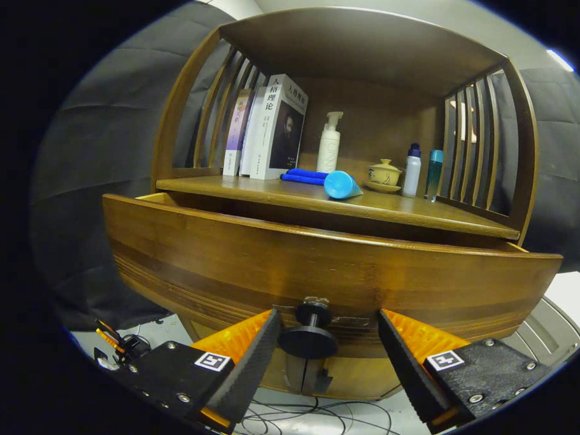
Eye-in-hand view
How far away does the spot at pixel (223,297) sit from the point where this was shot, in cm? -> 15.5
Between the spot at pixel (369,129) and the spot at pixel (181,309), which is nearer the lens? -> spot at pixel (181,309)
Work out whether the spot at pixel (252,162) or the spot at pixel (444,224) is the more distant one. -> spot at pixel (252,162)
